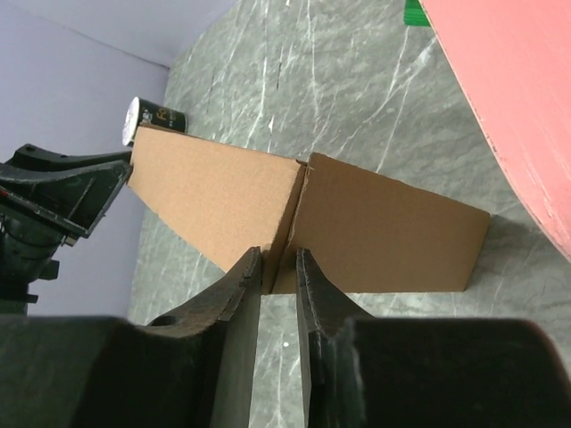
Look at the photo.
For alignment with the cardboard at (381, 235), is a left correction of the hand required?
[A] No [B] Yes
[A] No
